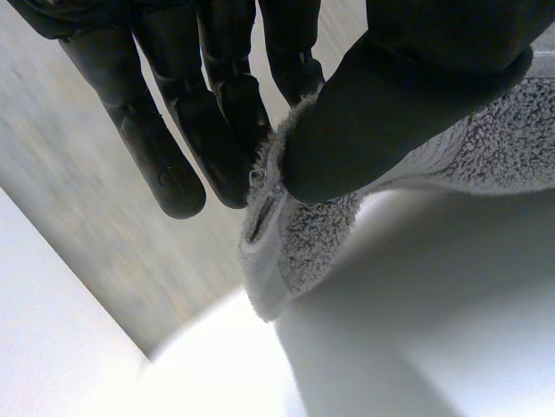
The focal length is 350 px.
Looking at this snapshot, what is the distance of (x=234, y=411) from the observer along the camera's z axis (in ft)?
1.047

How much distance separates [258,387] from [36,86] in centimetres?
53.1

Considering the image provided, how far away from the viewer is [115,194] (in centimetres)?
55.7

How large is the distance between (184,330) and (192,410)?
9.42 inches

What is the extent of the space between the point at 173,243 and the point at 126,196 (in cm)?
10.6

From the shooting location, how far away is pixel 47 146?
1.756 feet

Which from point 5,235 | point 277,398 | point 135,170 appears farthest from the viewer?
point 135,170

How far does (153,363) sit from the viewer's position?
1.788ft

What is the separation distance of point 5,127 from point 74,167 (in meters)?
0.111

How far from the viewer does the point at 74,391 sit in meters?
0.397

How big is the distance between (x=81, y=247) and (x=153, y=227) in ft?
0.385

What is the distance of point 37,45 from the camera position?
0.517 meters

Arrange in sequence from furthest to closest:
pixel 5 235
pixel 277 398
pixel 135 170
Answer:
pixel 135 170 > pixel 5 235 > pixel 277 398

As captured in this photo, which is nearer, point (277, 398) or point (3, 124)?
point (277, 398)

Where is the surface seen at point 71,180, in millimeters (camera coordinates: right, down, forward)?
(-323, -43, 546)

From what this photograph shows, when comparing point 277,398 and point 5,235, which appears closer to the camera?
point 277,398

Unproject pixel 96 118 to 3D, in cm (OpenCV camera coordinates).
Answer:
(-28.0, -14.0, 54.0)

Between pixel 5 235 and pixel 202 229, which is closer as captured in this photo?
pixel 5 235

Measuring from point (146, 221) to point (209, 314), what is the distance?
186 millimetres

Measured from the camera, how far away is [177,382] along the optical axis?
0.440 metres

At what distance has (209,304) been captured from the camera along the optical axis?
598 mm

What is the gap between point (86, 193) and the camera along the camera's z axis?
55.1cm

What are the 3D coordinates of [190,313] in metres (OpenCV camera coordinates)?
(-0.149, 0.181, 0.596)
